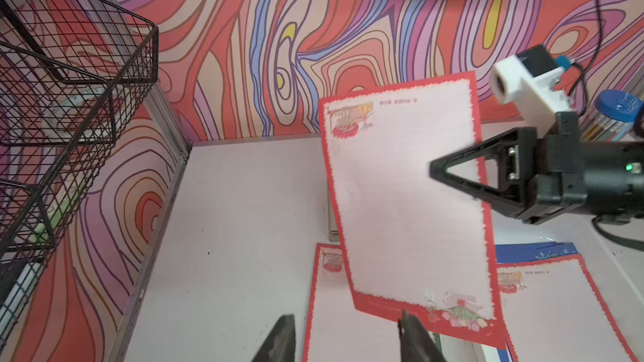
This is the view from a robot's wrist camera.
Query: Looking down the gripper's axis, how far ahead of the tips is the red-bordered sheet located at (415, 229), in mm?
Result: Looks like 170 mm.
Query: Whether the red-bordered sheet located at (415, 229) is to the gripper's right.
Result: Yes
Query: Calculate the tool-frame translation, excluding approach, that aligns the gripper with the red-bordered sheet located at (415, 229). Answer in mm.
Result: Go 72 mm right and 91 mm down.
